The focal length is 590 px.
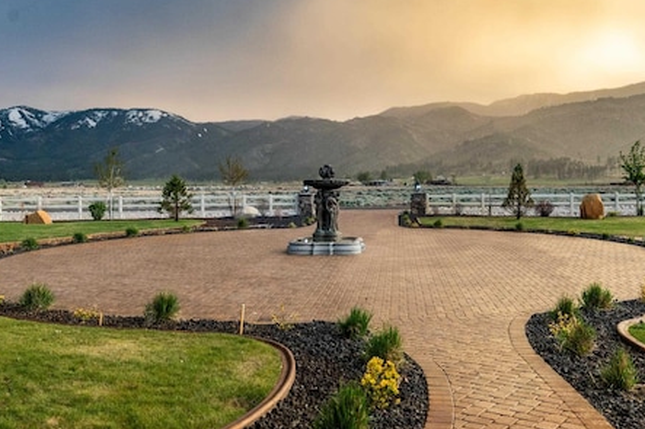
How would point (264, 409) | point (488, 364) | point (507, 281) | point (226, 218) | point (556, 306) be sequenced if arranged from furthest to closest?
point (226, 218) → point (507, 281) → point (556, 306) → point (488, 364) → point (264, 409)

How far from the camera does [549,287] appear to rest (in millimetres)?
11281

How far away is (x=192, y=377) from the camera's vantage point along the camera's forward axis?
5949mm

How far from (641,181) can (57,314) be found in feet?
95.2

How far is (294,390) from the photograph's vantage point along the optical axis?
19.2ft

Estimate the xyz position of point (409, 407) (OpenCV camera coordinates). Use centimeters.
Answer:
(80, 178, 546)

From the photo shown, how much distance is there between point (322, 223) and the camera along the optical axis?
18.2 m

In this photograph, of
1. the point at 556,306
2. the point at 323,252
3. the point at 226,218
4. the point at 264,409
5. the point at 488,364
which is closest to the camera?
the point at 264,409

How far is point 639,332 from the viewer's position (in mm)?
7892

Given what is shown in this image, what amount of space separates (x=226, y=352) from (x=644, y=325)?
5824mm

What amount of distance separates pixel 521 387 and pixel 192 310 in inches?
222

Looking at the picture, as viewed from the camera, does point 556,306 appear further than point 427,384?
Yes

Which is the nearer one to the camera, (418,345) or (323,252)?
(418,345)

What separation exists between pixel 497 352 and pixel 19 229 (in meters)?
20.8

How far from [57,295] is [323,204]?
911 centimetres

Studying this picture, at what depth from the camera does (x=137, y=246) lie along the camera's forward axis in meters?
19.2

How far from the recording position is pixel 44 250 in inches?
715

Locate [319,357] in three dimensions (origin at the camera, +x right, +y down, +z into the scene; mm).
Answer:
(-32, 1659, 6910)

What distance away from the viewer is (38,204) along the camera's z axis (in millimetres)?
31050

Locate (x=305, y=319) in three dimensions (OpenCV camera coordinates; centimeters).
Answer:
(-27, 162, 916)

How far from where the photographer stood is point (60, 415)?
4910mm

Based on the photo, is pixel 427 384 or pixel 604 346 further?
pixel 604 346

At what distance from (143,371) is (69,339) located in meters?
1.55
